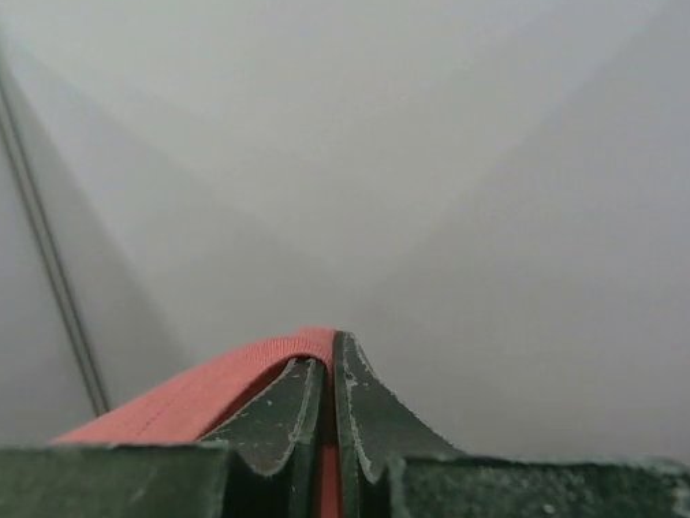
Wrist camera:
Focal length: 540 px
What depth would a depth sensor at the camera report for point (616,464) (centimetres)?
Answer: around 3 cm
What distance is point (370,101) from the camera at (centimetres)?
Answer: around 76 cm
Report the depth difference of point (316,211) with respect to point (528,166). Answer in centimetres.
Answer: around 13 cm
